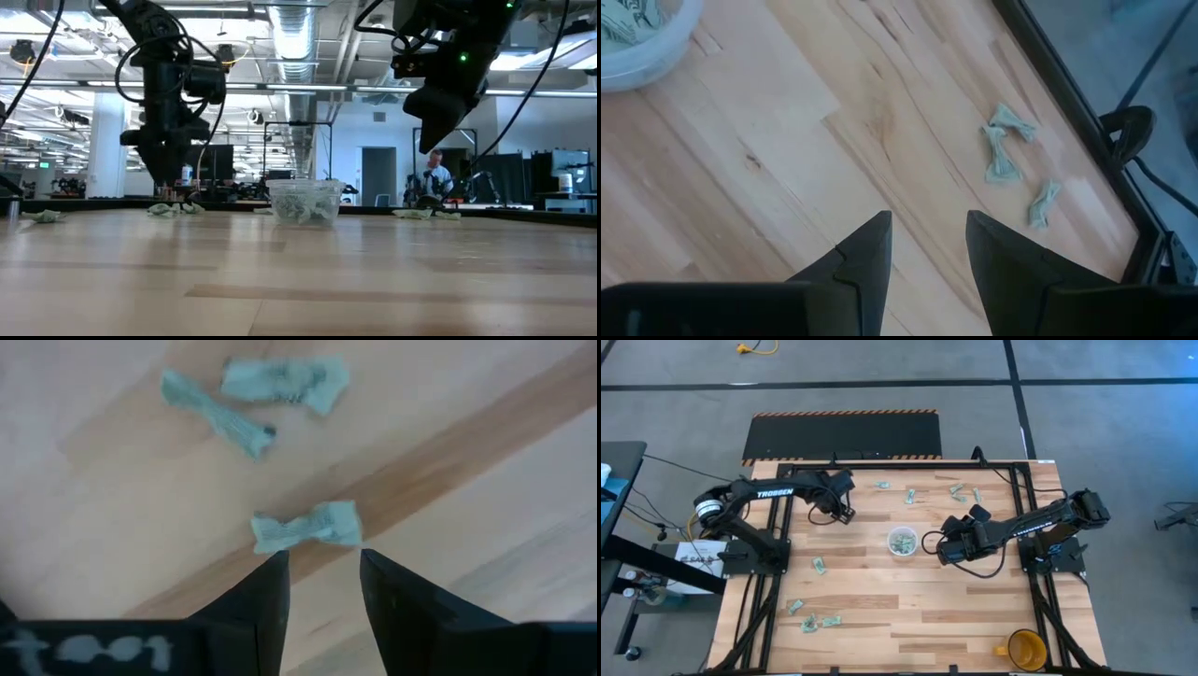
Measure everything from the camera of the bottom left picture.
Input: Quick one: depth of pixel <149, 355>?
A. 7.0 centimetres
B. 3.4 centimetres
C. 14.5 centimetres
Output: C.
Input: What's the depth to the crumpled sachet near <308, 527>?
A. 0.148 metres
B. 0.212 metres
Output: A.
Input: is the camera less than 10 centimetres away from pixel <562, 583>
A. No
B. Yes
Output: A.
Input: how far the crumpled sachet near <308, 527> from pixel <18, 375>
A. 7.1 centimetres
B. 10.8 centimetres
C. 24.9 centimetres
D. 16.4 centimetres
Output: D.
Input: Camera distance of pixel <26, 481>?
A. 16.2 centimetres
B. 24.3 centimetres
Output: A.
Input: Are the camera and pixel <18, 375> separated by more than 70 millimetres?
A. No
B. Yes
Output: B.
